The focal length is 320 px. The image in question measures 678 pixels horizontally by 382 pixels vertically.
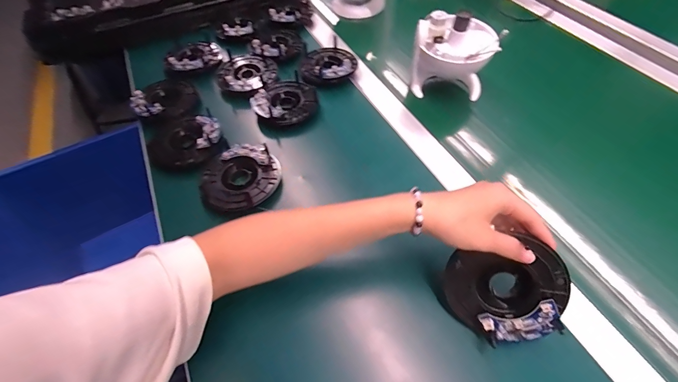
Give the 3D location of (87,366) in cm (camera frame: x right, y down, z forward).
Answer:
(-15.0, 10.5, 19.0)

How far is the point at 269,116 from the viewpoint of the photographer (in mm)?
480

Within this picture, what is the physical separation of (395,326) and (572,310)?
0.268m

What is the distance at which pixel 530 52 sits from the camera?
0.933 meters

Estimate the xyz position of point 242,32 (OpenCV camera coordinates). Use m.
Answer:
(-0.187, -0.307, 0.620)

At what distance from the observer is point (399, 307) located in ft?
1.097

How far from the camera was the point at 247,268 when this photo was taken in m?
0.285

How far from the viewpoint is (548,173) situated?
3.355ft

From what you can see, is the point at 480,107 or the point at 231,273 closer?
the point at 231,273

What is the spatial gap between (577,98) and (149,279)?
1114mm

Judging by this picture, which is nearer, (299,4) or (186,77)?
(186,77)

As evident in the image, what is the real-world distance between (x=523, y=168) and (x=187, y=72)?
102.7 centimetres

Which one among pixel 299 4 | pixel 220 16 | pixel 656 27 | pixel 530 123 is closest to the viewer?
pixel 220 16

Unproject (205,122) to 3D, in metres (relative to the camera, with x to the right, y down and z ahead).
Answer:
(-0.195, -0.100, 0.467)

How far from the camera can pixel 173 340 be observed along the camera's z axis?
0.247 metres

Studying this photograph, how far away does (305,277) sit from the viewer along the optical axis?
37.0 centimetres

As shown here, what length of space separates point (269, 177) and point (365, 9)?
0.475 m

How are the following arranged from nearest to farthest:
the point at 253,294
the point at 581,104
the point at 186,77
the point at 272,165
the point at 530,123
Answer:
the point at 253,294 < the point at 272,165 < the point at 186,77 < the point at 581,104 < the point at 530,123

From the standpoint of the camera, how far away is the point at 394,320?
0.329 meters

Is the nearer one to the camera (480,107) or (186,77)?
(186,77)

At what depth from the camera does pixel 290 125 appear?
0.490m

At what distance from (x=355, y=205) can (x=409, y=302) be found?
132 mm

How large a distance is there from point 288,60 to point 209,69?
14.0cm
